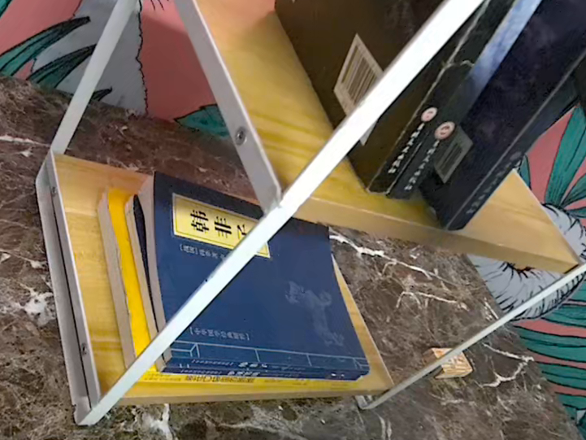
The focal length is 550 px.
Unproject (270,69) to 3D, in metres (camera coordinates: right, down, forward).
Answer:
(-0.015, -0.070, 0.296)

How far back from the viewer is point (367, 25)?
0.887 ft

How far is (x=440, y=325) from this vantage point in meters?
0.72

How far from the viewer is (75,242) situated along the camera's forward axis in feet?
1.21

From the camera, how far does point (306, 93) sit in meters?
0.31

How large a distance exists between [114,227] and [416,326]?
42.2 centimetres

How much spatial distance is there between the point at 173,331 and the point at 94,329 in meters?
0.09

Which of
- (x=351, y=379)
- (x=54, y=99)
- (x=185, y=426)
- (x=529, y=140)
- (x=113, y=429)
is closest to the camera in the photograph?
(x=529, y=140)

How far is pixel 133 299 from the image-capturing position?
35.0 cm

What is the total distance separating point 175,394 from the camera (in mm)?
343

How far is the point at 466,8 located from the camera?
19.1 centimetres

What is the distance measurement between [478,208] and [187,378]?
0.630 feet

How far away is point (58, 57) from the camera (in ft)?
1.71

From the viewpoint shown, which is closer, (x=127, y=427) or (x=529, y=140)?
(x=529, y=140)

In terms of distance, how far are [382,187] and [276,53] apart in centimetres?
9.7

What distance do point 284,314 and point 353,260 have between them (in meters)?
0.29

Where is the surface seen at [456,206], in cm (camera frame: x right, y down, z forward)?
(7.6, -0.4, 29.4)

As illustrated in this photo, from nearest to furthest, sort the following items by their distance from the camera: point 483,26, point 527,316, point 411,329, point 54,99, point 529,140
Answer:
point 483,26 < point 529,140 < point 54,99 < point 411,329 < point 527,316

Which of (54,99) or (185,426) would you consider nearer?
(185,426)

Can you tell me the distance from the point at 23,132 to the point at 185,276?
0.21m

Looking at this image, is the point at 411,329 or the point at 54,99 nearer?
the point at 54,99

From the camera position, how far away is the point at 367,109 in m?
0.20

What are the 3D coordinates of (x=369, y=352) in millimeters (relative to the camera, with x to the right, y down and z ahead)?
(66, 116, 515)
